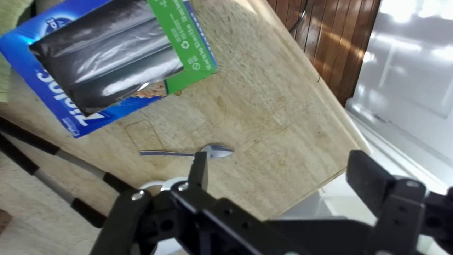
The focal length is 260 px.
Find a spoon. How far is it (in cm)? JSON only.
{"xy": [217, 151], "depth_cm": 42.5}
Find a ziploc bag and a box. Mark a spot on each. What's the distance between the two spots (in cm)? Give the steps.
Ziploc bag: pixel (95, 53), depth ≈ 28.0 cm
Box: pixel (172, 11), depth ≈ 26.2 cm
Offset across the image ≈ 9.5 cm
Depth offset = 28.0 - 26.2 = 1.8 cm
Straight-line distance = √(offset across the image² + depth offset²) = √(9.5² + 1.8²) = 9.7 cm
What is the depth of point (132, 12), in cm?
26.7
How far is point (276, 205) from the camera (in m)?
0.497
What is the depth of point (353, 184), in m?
0.152
